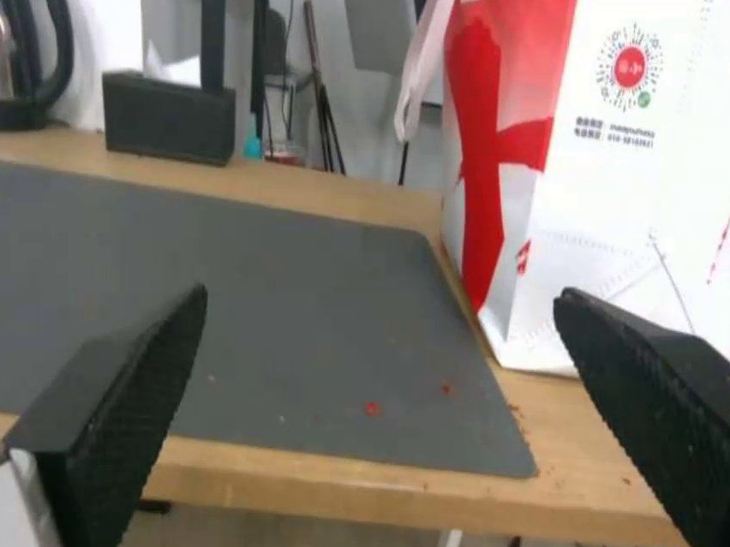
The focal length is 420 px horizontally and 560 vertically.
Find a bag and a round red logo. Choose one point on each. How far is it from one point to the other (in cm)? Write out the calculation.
Bag: pixel (600, 116), depth ≈ 30.0 cm
Round red logo: pixel (631, 62), depth ≈ 29.1 cm
Gap in the image plane ≈ 3.1 cm
Depth gap = 30.0 - 29.1 = 0.9 cm
Straight-line distance = sqrt(gap in the image plane^2 + depth gap^2) = sqrt(3.1^2 + 0.9^2) = 3.2 cm
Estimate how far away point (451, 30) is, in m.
0.37
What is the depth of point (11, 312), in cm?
29.9
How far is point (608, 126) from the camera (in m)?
0.30
